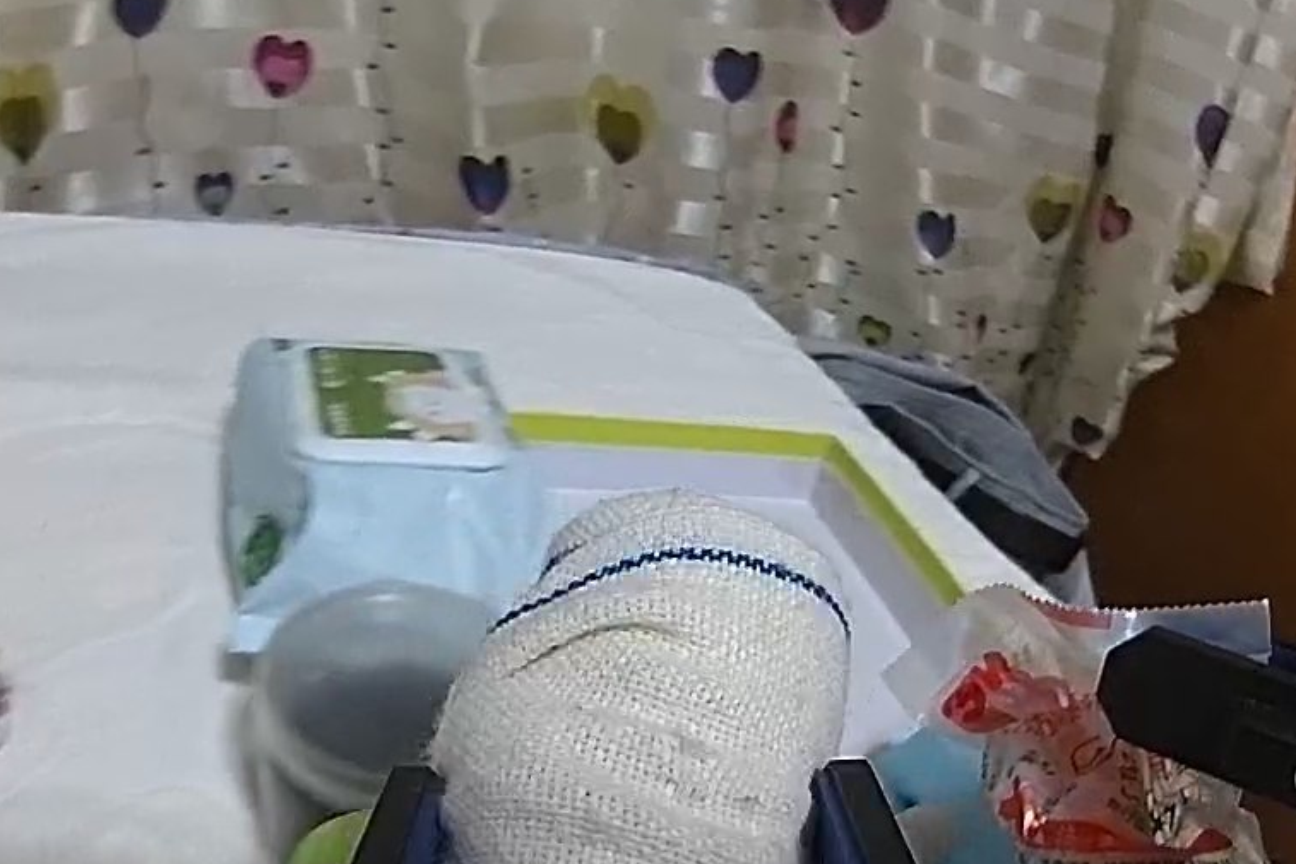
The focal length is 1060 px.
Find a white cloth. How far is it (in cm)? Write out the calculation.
Pixel: (637, 729)
Edges: (446, 784), (802, 830)
Apparent size = √((802 − 446)² + (830 − 784)²) = 359 px
True size ≈ 3.8 cm
Distance = focal length × true size ÷ apparent size = 1060 × 3.8 ÷ 359 = 11.2 cm
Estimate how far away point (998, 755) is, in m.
0.177
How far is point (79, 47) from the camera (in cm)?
61.6
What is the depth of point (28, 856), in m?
0.230
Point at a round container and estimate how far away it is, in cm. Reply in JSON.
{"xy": [351, 683], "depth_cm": 23.6}
